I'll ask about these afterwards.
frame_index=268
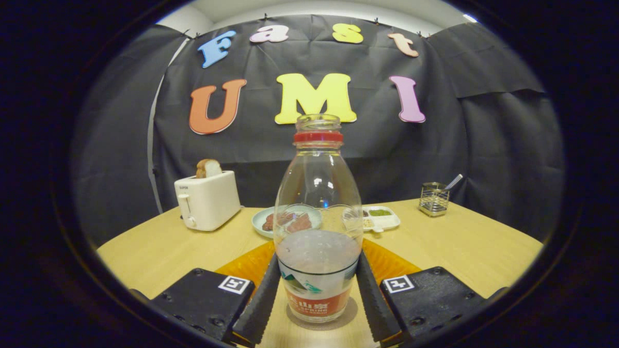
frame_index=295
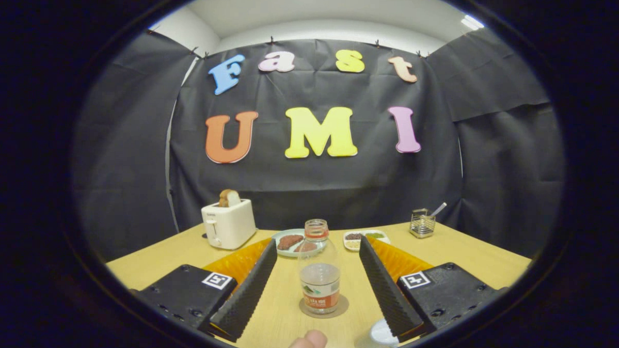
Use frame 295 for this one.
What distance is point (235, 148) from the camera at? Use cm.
Seen from the camera, point (235, 148) lies at a depth of 79.3 cm.
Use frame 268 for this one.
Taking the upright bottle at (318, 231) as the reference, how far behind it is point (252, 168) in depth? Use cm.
Measured from the camera, point (252, 168) sits behind the upright bottle at (318, 231) by 55.2 cm.
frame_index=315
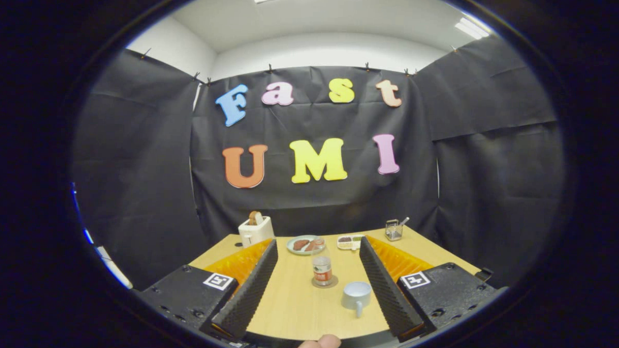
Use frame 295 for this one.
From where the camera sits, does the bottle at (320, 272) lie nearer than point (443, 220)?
Yes.
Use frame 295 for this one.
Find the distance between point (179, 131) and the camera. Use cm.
Measured from the camera, point (179, 131) is 76.3 cm away.
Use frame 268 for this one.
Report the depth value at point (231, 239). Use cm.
Judging by eye, point (231, 239) is 35.7 cm from the camera.
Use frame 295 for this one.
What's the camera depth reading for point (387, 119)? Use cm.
Seen from the camera, point (387, 119) lies at a depth of 83.4 cm.
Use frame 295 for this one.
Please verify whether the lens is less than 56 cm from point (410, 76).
No.
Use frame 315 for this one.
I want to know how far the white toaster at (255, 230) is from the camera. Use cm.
The distance between the lens and the white toaster at (255, 230) is 71.6 cm.
